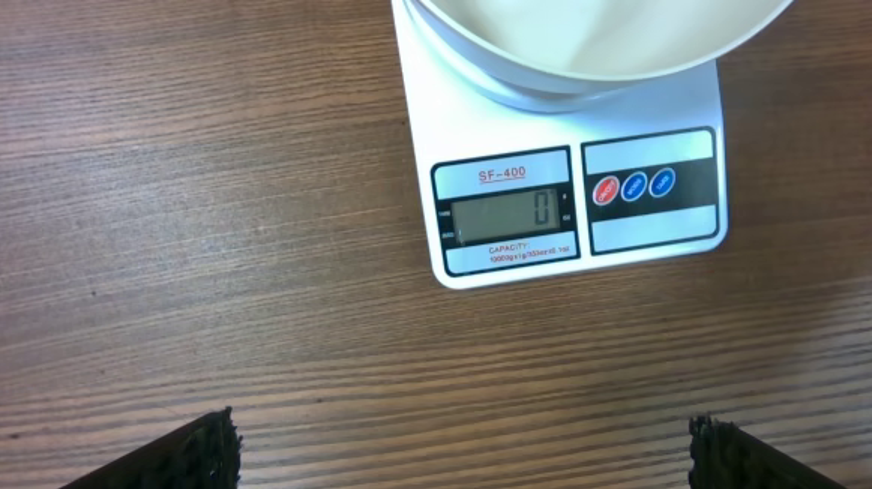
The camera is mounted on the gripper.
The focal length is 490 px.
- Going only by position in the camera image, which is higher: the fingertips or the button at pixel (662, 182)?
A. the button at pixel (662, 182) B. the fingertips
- A.
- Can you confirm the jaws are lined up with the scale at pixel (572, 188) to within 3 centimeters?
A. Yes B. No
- B.
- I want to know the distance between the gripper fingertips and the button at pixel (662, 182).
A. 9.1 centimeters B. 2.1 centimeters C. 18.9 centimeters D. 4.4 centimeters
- C.
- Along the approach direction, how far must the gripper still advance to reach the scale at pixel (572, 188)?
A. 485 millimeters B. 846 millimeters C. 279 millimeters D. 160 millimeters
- D.
